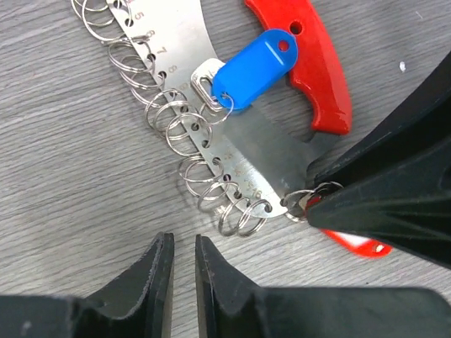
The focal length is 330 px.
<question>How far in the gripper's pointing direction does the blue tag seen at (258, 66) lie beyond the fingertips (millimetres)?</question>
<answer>69 mm</answer>
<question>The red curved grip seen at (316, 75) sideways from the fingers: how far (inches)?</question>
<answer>2.6 in to the right</answer>
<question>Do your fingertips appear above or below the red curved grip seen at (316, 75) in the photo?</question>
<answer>below</answer>
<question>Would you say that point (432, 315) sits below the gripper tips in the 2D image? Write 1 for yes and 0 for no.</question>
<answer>1</answer>
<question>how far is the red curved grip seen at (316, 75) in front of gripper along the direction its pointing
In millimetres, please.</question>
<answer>73 mm</answer>
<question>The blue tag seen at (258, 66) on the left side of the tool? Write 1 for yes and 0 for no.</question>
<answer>0</answer>
